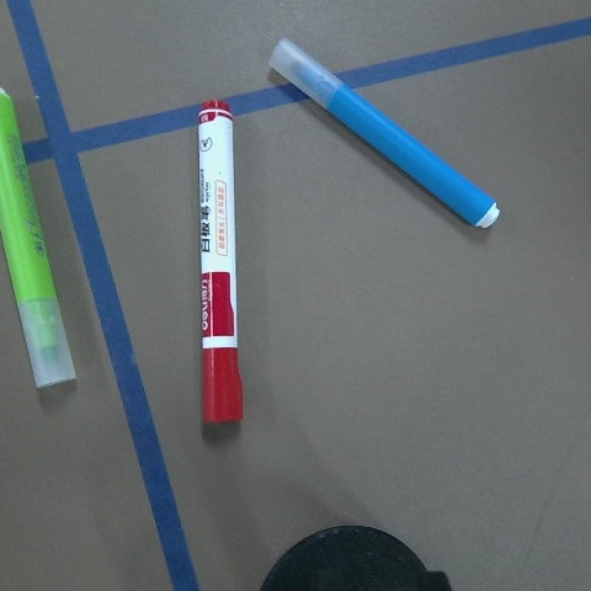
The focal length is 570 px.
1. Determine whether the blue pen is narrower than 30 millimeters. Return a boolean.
true
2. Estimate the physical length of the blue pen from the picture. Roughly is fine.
about 134 millimeters
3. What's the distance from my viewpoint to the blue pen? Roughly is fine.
about 275 millimeters
